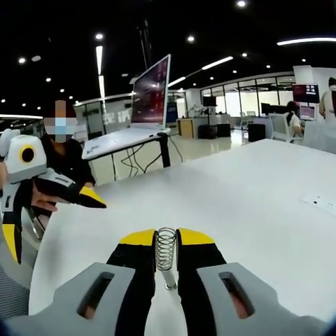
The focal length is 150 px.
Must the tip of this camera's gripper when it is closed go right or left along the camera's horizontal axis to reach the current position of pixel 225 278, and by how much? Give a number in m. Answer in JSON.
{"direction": "right", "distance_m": 0.029}

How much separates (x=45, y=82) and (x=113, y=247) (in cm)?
466.7

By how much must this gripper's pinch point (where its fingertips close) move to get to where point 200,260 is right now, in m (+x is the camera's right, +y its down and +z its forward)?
(0.020, -0.009, -0.060)

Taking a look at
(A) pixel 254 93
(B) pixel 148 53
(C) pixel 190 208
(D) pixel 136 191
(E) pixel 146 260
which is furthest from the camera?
(A) pixel 254 93

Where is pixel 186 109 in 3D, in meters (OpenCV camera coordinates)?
(0.690, -2.121, 5.093)

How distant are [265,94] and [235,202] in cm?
587.0

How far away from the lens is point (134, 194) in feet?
1.344

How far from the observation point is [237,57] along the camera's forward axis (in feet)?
10.633

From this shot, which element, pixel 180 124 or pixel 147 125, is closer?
pixel 147 125

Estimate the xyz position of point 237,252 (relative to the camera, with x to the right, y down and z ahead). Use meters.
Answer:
(0.108, 0.130, 0.184)

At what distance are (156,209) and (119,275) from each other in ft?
0.930

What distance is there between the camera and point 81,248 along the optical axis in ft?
0.702

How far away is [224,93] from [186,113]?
1.762 meters

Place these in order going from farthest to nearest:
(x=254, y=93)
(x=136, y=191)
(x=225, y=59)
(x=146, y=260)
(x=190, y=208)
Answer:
(x=254, y=93) → (x=225, y=59) → (x=136, y=191) → (x=190, y=208) → (x=146, y=260)

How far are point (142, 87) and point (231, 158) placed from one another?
0.483 metres

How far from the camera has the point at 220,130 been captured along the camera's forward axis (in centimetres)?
485.3

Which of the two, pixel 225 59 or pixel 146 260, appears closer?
pixel 146 260

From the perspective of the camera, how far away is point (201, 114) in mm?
4978

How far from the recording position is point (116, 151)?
374 millimetres

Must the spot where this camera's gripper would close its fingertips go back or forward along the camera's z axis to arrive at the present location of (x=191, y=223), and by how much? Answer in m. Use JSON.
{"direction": "forward", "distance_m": 0.143}

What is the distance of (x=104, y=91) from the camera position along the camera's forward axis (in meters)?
4.703

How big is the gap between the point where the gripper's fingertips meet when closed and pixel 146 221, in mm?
178

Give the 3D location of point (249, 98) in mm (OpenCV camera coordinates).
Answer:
(3114, -2594, 4558)

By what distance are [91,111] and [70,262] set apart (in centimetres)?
569.2

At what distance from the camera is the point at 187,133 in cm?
504.5

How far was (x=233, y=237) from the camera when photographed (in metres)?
0.216

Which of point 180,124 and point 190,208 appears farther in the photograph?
point 180,124
